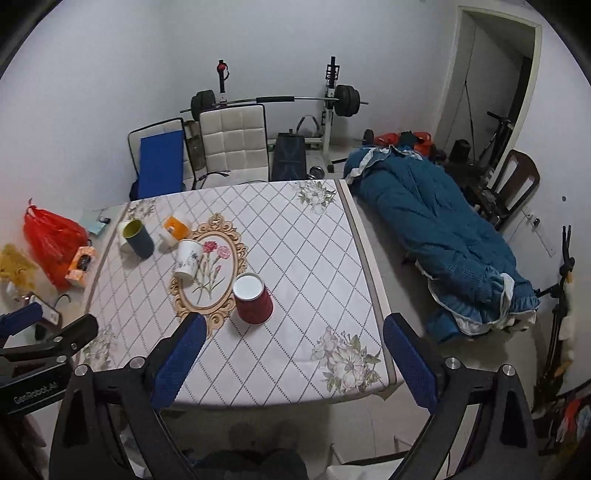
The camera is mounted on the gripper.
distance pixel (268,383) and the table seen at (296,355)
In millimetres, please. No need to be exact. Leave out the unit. 92
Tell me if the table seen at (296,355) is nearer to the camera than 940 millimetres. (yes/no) Yes
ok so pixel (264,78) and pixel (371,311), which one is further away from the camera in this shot pixel (264,78)
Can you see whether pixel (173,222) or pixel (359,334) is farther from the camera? pixel (173,222)
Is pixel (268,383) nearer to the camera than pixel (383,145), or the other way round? pixel (268,383)
